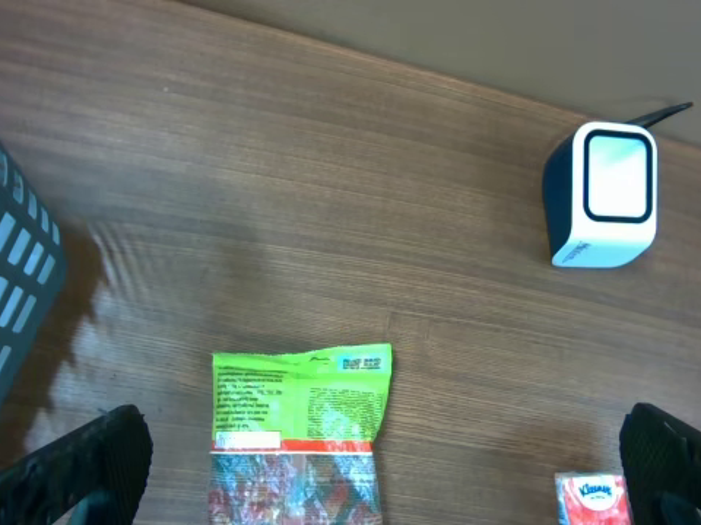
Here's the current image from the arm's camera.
If the camera wanted to lean toward the white barcode scanner, which way would it lean, right or left?
A. right B. left
A
Which side of the white barcode scanner would you tap to send it toward the middle of the picture, right or left?
A. right B. left
A
